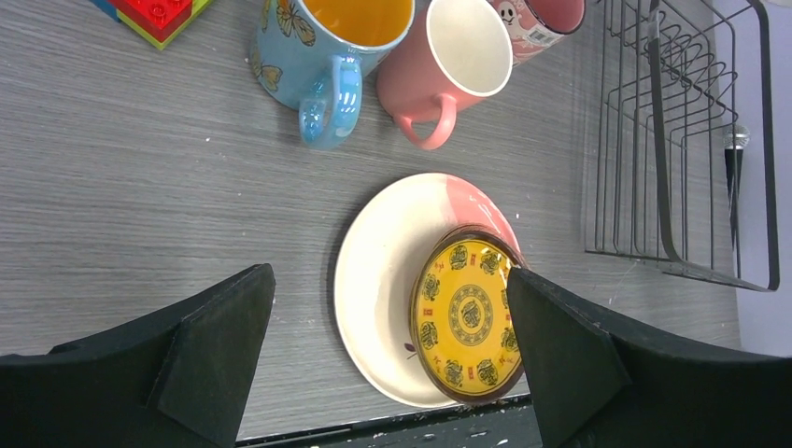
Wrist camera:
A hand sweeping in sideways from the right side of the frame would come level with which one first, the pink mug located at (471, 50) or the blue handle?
the pink mug
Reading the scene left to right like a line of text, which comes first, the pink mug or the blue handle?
the blue handle
